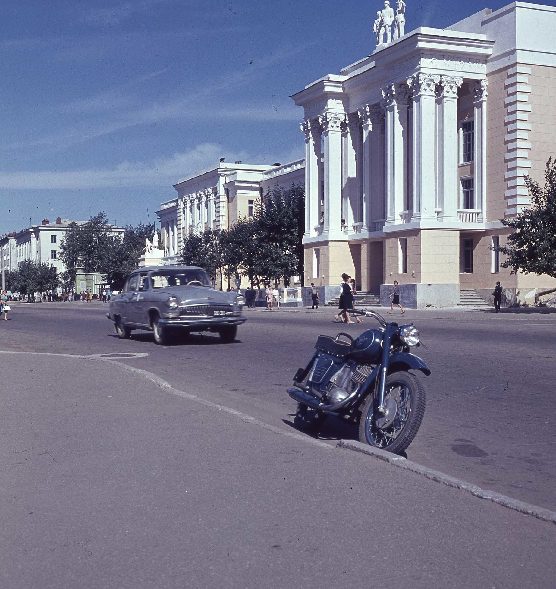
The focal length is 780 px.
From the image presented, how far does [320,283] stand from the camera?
55.1 metres

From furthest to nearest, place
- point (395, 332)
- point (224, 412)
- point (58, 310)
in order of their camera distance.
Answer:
point (58, 310) → point (224, 412) → point (395, 332)

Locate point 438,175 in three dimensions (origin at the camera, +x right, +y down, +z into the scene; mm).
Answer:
(9308, -6900, 45385)

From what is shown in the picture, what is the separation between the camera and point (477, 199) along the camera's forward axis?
150ft

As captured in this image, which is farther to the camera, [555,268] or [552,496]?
[555,268]

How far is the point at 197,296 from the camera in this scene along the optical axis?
57.9ft

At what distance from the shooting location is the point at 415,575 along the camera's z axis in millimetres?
3639

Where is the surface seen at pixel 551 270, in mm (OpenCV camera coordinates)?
(11514, -997, 32893)

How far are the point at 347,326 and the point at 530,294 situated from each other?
2111 centimetres

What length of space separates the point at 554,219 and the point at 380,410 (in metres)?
29.3

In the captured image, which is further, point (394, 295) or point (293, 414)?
point (394, 295)

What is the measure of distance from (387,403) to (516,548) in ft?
8.54

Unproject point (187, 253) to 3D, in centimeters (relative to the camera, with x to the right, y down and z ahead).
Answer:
(-851, -391, 7385)

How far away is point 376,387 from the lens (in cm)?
656

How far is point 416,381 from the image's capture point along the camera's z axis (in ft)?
20.9

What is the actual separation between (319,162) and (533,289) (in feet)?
71.8

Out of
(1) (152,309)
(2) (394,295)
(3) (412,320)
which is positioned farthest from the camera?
(2) (394,295)

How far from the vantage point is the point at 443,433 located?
300 inches

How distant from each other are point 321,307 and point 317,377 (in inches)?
1716

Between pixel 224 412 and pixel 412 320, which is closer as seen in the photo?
pixel 224 412

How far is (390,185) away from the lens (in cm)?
4805

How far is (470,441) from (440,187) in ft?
130

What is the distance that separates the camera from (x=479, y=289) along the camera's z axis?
45072 millimetres
